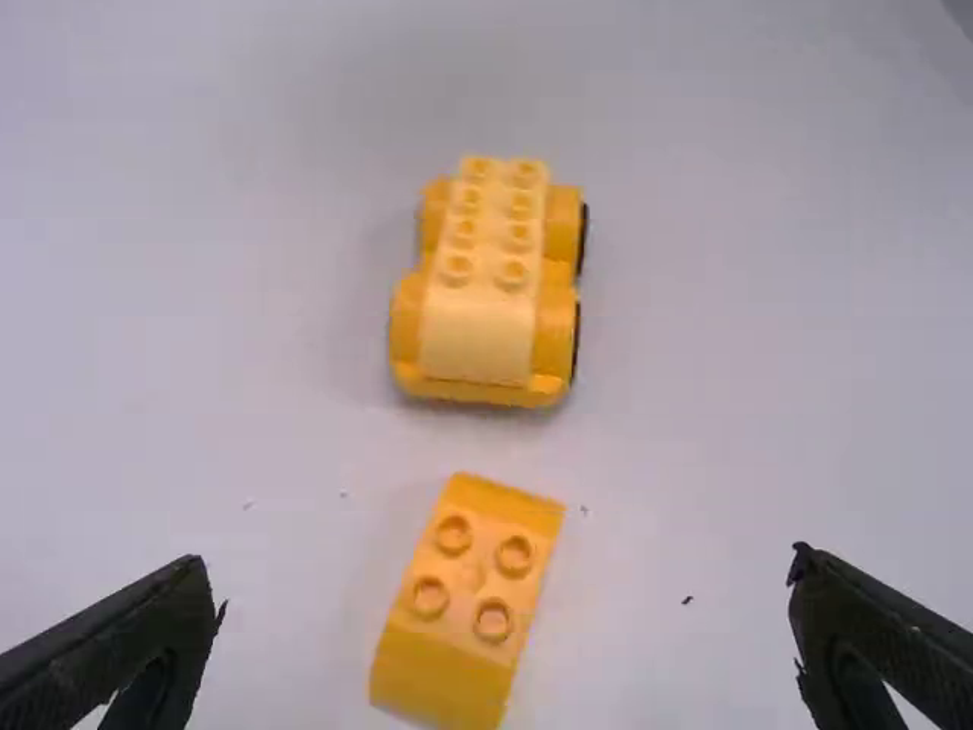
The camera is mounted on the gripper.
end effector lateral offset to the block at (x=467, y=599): 0.008 m left.
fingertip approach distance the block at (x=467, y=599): 0.033 m.
